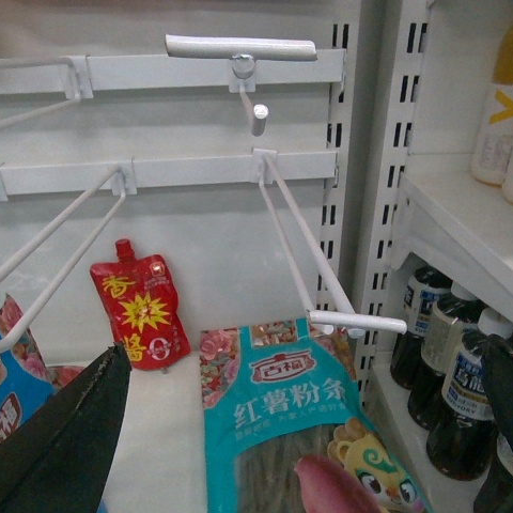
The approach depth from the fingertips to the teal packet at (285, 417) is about 22 cm.
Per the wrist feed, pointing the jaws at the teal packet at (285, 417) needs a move down.
